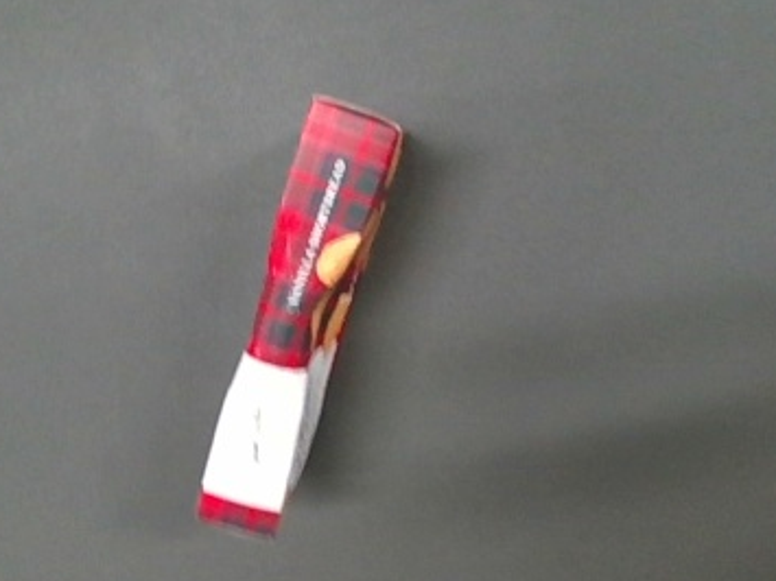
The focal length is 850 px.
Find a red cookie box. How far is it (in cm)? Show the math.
Location: (307, 319)
Edge pixels: (233, 527), (361, 109)
Span in pixels = √((361 − 233)² + (527 − 109)²) = 437 px
True span ≈ 20.5 cm
Depth = focal length × true span / span in pixels = 850 × 20.5 / 437 = 39.9 cm
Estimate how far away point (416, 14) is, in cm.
44.4
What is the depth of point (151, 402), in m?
0.51
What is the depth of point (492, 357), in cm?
49.3
